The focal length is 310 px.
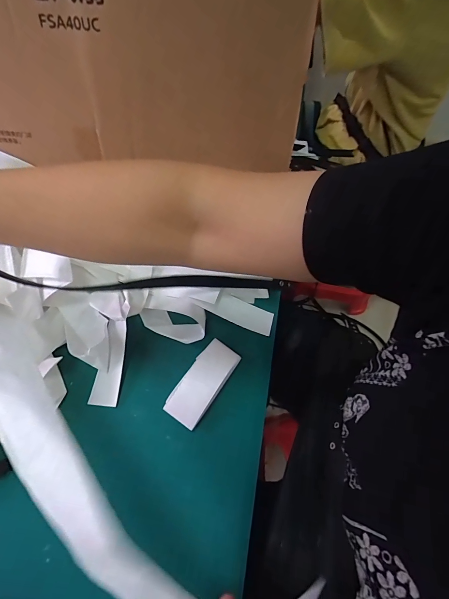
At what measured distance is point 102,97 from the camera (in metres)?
0.390

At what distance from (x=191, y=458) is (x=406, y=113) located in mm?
837

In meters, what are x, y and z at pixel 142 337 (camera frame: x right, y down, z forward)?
(-0.119, 0.056, 0.448)

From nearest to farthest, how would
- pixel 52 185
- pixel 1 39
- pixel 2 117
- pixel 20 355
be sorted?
pixel 52 185 → pixel 20 355 → pixel 1 39 → pixel 2 117

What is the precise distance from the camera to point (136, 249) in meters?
0.242

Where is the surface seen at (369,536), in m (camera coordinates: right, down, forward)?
(0.122, 0.199, 0.260)

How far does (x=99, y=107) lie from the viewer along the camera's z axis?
15.87 inches

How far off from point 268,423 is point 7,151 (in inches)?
39.44

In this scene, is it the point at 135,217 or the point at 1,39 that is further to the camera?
the point at 1,39

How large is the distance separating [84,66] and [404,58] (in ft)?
1.861

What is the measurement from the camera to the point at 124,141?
43.8 cm

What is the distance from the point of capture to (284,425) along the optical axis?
0.806m

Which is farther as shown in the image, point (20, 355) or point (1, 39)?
point (1, 39)

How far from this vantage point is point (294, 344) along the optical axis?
60.2 centimetres

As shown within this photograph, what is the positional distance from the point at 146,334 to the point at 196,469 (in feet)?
0.622

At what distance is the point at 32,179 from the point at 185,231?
0.369ft

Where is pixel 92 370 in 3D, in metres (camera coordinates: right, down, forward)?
(-0.182, 0.098, 0.426)

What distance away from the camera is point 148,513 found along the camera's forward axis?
34.4 centimetres

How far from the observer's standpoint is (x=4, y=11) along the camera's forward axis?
36.0 cm

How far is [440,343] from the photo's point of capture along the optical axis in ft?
0.691

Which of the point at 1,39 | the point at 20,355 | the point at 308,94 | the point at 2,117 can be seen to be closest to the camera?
the point at 20,355

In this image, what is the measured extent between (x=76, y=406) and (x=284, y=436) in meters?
0.526
